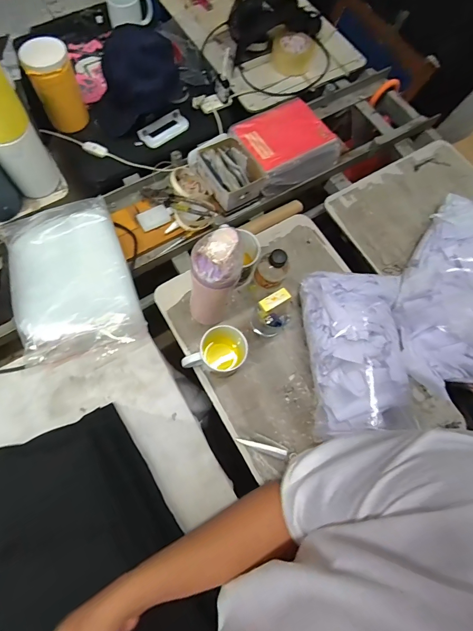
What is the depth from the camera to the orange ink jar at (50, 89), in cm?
79.4
